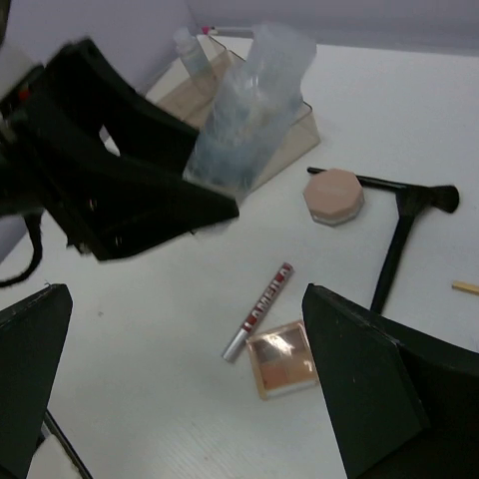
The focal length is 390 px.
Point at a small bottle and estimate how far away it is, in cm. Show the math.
Position in the image: (191, 52)
Endpoints: (184, 67), (206, 56)
Apparent span = sqrt((206 - 184)^2 + (67 - 56)^2) = 25 px
True span ≈ 4.0 cm
Distance from the camera = focal length * true span / apparent span = 390 * 4.0 / 25 = 62.4 cm
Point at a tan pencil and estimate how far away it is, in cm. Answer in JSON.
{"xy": [463, 286], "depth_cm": 37.1}
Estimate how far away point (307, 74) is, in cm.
62.8
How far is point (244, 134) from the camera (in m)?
0.183
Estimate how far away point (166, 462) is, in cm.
41.4
